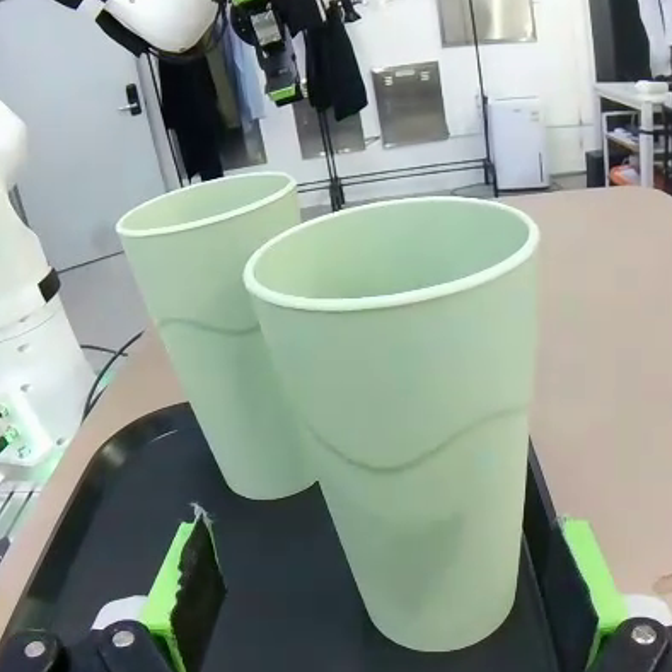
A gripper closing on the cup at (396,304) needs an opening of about 7.2 cm.
